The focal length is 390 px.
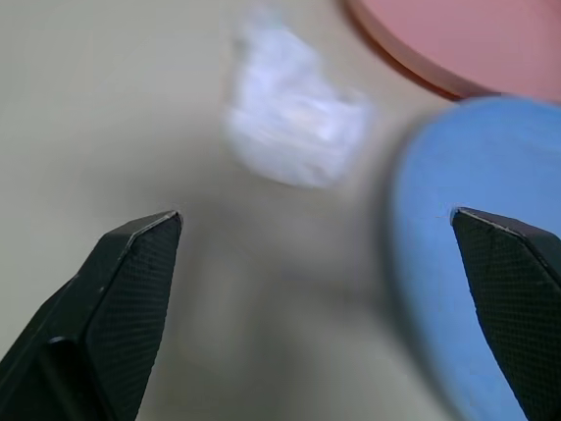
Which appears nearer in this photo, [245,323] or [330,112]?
[245,323]

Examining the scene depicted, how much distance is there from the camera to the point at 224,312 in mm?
136

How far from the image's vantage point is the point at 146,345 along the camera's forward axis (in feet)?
0.252

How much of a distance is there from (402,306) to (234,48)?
0.161 m

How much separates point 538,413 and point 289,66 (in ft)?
0.544

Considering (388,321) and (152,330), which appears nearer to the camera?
(152,330)

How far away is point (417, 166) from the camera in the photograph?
0.175 m

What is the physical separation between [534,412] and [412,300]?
8.0cm

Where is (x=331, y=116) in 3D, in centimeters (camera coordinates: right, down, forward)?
(2.5, -4.6, 18.7)

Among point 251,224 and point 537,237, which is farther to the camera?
point 251,224

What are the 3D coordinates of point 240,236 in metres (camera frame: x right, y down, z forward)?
(-0.016, 0.010, 0.156)

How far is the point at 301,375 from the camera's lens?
0.429 feet

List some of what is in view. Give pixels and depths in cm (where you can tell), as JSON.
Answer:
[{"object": "blue plate", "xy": [458, 262]}, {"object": "white crumpled tissue", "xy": [296, 129], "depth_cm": 17.9}]

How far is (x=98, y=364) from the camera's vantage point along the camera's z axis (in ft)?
0.200

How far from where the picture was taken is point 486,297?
0.085m

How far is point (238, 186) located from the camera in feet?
0.559

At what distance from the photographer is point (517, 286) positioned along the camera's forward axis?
7.4cm

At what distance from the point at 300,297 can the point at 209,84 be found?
0.119 meters
